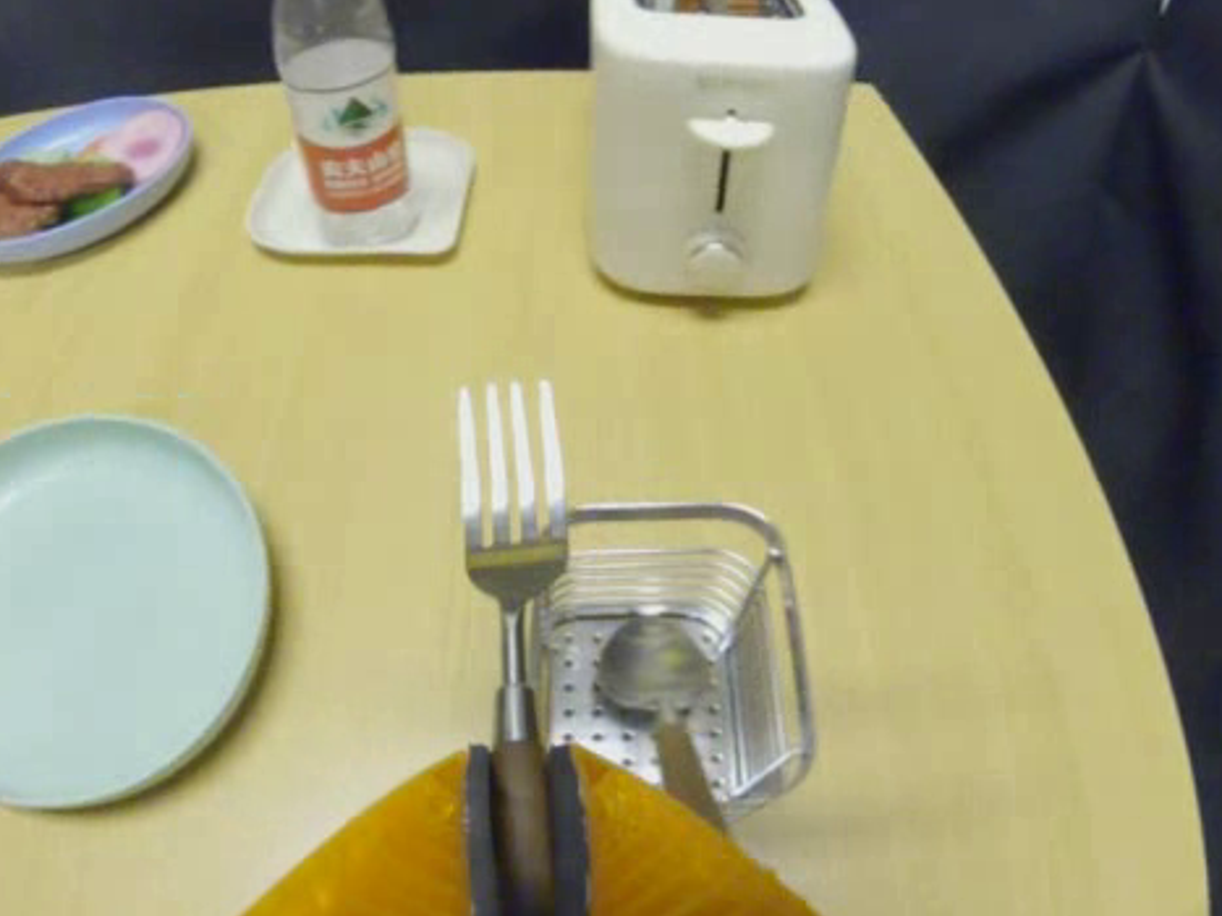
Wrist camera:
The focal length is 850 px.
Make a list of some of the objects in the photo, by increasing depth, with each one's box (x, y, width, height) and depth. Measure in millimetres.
1. metal spoon: [597, 615, 123, 105]; 275 mm
2. metal wire basket: [531, 502, 283, 315]; 308 mm

